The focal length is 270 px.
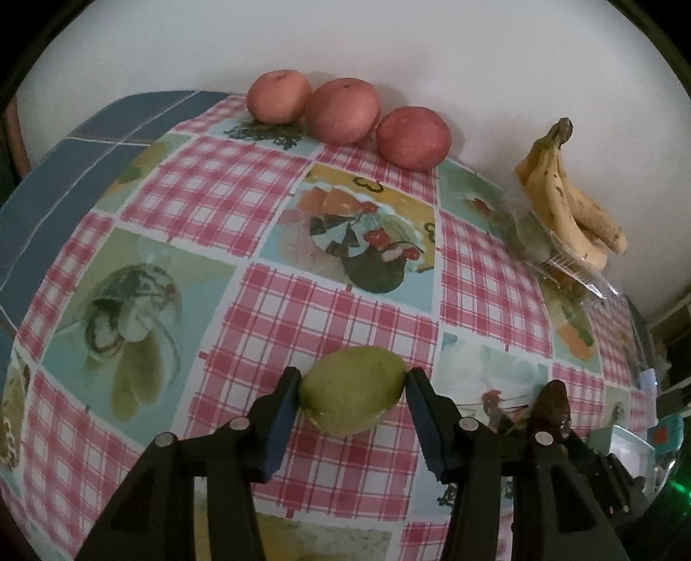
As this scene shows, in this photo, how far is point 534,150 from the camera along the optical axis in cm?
19.0

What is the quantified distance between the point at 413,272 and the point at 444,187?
0.14 m

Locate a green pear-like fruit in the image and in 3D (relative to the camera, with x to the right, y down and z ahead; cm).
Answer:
[352,391], at (0.1, 3.4, 9.8)

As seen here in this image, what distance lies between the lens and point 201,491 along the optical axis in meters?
0.09

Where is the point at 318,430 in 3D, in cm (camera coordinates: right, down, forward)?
(-1.6, 6.4, 12.2)

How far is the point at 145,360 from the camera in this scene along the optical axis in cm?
10.9

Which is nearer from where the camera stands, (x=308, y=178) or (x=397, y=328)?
(x=397, y=328)

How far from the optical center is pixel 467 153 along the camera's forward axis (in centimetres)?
29.6

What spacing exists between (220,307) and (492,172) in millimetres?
373

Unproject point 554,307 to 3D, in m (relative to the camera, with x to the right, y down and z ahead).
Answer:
(0.211, 0.004, 0.216)

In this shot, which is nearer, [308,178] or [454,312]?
[454,312]

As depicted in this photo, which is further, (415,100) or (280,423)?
(415,100)

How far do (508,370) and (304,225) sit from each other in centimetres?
17.8

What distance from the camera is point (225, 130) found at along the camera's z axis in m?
0.21

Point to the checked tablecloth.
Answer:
[302, 311]

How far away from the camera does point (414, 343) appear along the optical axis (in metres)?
0.16

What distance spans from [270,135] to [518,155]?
31.7 centimetres

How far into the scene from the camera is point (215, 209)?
0.526 feet

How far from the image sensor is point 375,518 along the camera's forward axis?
0.344ft
